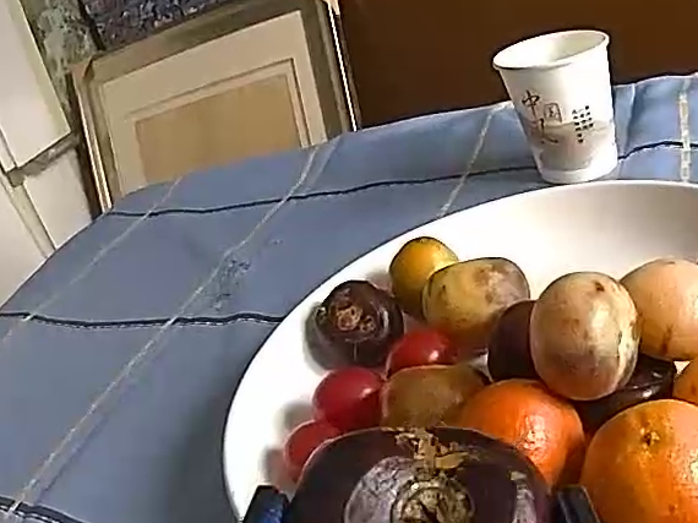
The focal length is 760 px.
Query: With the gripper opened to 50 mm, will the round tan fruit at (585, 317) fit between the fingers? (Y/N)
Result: Y
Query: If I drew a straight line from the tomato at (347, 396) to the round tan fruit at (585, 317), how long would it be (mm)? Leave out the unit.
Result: 111
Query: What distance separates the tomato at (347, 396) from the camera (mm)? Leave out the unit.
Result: 298
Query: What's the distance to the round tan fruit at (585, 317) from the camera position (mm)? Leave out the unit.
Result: 229
